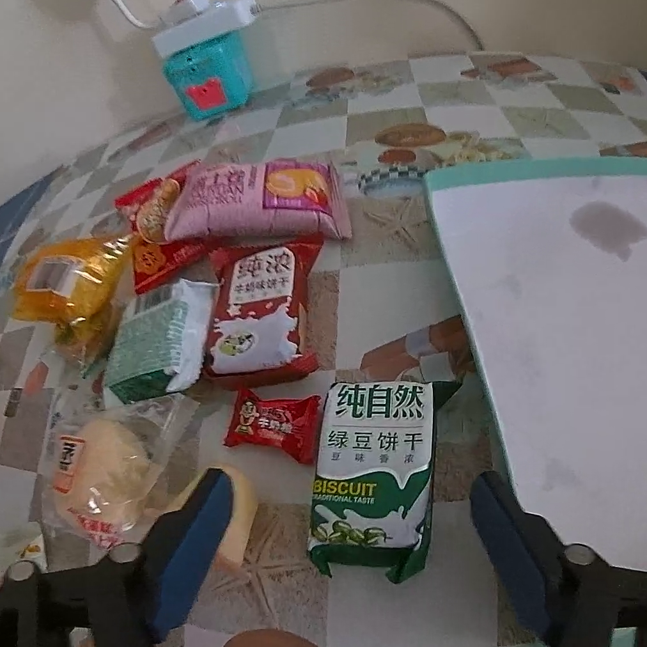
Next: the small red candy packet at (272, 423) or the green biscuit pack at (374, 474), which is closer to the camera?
I'd say the green biscuit pack.
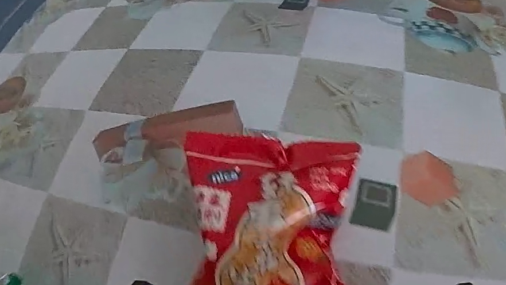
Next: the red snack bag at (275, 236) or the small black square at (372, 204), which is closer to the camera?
I'd say the red snack bag.
